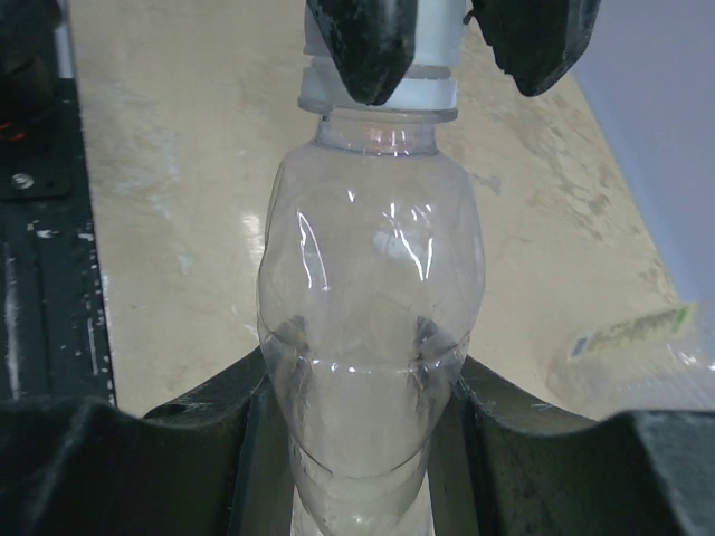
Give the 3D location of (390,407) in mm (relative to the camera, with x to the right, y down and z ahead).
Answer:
(5, 26, 86)

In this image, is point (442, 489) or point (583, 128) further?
point (583, 128)

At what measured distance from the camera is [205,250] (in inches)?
16.32

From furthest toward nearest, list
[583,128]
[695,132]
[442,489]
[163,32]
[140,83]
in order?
[583,128] → [695,132] → [163,32] → [140,83] → [442,489]

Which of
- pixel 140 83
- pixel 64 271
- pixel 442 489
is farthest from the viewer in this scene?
pixel 140 83

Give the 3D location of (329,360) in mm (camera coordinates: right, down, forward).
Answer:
(-7, 16, 83)

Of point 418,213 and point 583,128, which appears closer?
point 418,213

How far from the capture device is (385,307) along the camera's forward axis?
0.266 feet

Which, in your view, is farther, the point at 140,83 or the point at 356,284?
the point at 140,83

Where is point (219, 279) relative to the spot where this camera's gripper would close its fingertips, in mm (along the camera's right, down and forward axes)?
(-136, -13, 260)

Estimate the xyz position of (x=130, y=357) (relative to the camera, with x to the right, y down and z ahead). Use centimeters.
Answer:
(-19.7, 6.9, 36.4)

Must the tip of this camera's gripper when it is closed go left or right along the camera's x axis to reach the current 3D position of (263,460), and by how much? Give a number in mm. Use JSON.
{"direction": "left", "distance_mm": 17}

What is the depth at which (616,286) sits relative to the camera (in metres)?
0.583

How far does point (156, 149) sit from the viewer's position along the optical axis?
1.418 feet

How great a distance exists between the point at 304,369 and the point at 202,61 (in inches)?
19.80

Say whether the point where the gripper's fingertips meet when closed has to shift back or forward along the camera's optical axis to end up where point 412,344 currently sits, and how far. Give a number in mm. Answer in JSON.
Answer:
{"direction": "back", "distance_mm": 66}

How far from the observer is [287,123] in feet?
1.620

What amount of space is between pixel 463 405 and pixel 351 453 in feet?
0.086

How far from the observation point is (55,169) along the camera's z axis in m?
0.387

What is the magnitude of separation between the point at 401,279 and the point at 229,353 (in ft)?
1.124

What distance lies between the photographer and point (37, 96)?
0.378m

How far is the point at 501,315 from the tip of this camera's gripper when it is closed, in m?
0.388

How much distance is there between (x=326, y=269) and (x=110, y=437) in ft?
0.168

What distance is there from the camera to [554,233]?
1.887 feet

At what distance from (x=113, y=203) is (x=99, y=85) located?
0.436ft

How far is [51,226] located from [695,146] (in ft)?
2.527

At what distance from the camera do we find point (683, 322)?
37.0 centimetres
